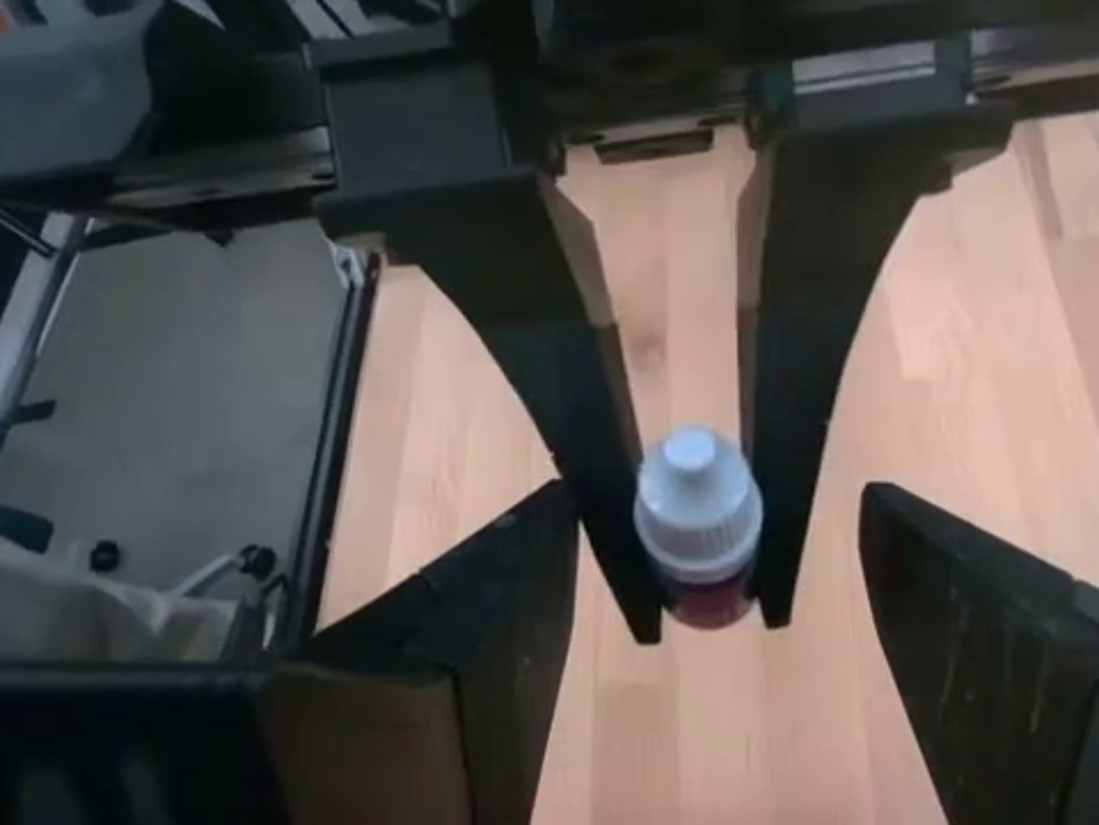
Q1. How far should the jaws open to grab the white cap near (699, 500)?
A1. 0.7 inches

